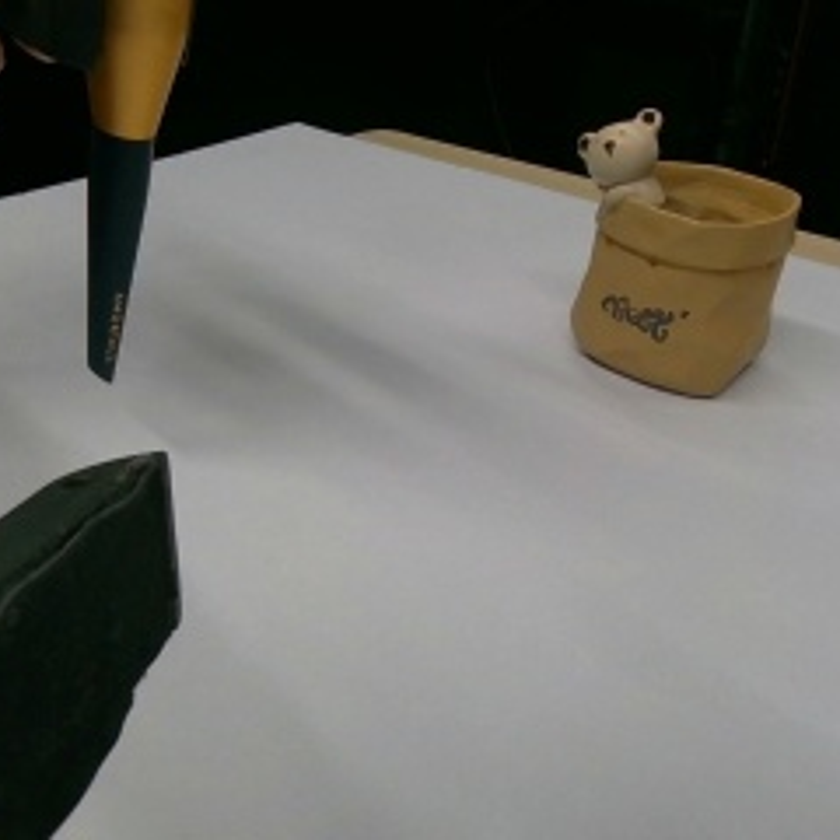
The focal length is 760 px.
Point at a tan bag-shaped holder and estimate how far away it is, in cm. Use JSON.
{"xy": [673, 306], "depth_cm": 29.9}
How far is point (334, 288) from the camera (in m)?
0.411
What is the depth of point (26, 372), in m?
0.343
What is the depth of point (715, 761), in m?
0.186
